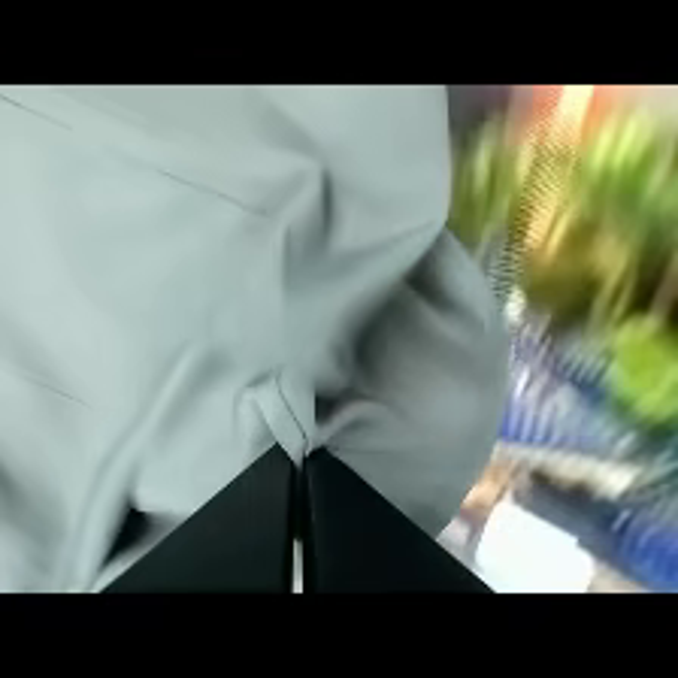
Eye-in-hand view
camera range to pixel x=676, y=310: 6.6 inches
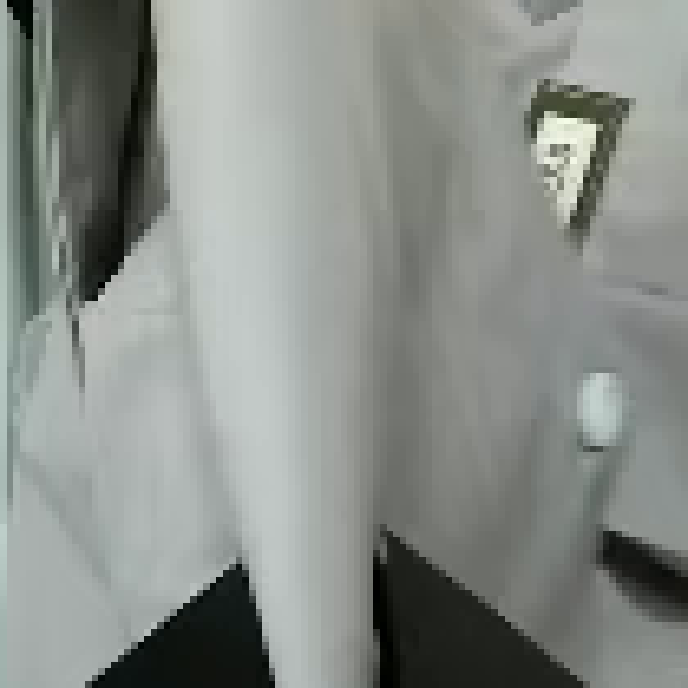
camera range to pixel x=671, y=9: 16.3 inches
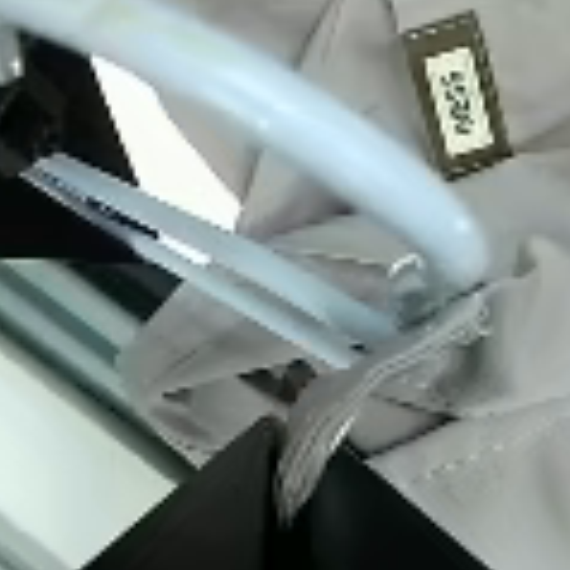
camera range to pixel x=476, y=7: 14.6 inches
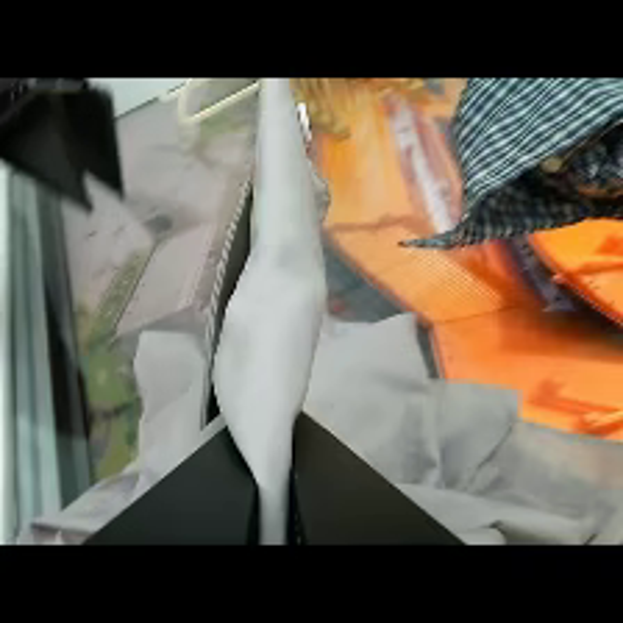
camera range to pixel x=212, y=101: 37.5 inches
